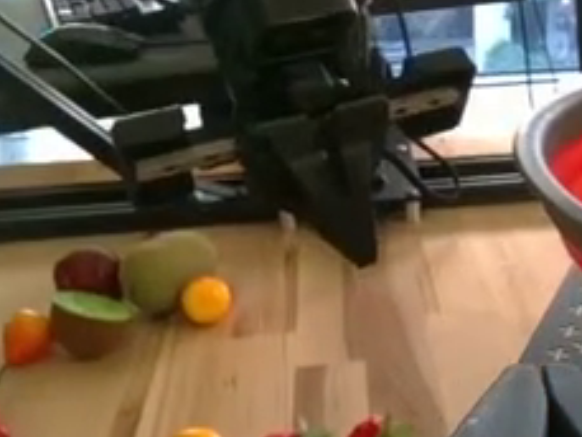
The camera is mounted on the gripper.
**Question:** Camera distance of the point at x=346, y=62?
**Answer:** The depth is 423 mm.

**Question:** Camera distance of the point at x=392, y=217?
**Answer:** The depth is 718 mm.

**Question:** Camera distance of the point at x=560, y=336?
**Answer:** The depth is 292 mm.

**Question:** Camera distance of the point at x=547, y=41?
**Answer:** The depth is 3571 mm.

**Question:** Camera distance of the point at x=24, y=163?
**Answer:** The depth is 898 mm.

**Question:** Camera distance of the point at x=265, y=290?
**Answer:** The depth is 626 mm.

